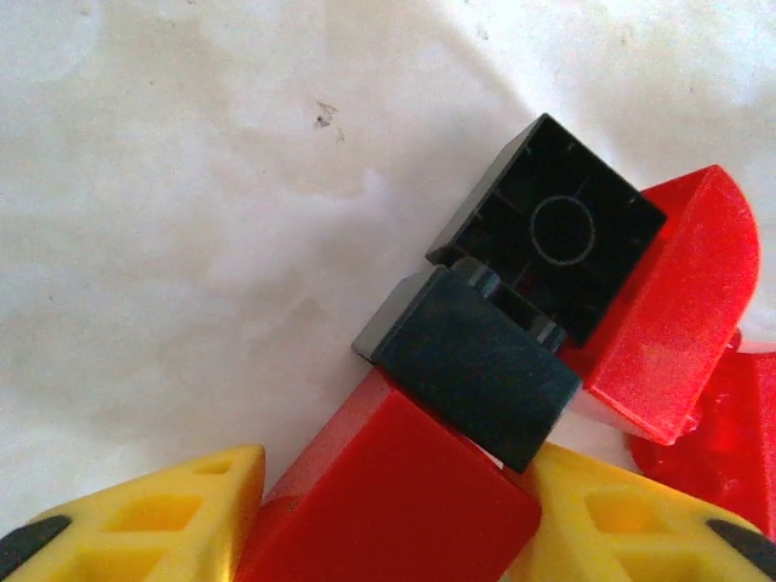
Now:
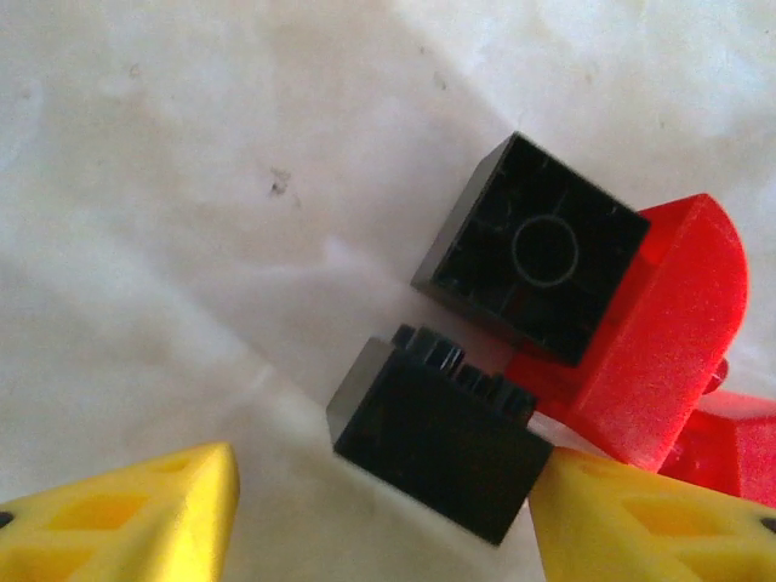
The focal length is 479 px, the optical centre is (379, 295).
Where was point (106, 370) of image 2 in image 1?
[145, 283]
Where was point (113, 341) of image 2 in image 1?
[154, 255]
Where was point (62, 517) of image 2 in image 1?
on the gripper
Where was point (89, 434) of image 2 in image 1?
[125, 345]
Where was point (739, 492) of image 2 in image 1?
[760, 422]
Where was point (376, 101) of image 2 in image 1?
[421, 44]
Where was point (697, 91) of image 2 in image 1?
[726, 60]
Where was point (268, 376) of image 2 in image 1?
[303, 301]
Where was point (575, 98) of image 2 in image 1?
[610, 58]
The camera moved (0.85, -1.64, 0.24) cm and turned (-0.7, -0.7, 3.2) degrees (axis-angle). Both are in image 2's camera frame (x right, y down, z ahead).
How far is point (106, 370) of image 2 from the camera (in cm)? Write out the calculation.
Match in image 1: (145, 283)
Lens distortion: small
With the camera's turn undone = (145, 283) rotated by (0.7, 0.7, -3.2) degrees = (152, 290)
Disparity in y = 290 − 370 = -80 px
Pixels from centre = 290 − 295 = -5 px
Depth = (focal length × move down − pixels from centre × move ahead) ÷ disparity = (479 × (-1.64) − (-5) × 0.24) ÷ (-80) = (-785.56 − (-1.2)) ÷ (-80) = -784.36 ÷ (-80) = 9.8 cm
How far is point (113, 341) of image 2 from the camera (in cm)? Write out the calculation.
Match in image 1: (154, 255)
Lens distortion: small
With the camera's turn undone = (154, 255) rotated by (0.7, 0.7, -3.2) degrees = (159, 262)
Disparity in y = 262 − 341 = -79 px
Pixels from centre = 262 − 295 = -33 px
Depth = (focal length × move down − pixels from centre × move ahead) ÷ disparity = (479 × (-1.64) − (-33) × 0.24) ÷ (-79) = (-785.56 − (-7.92)) ÷ (-79) = -777.64 ÷ (-79) = 9.8 cm
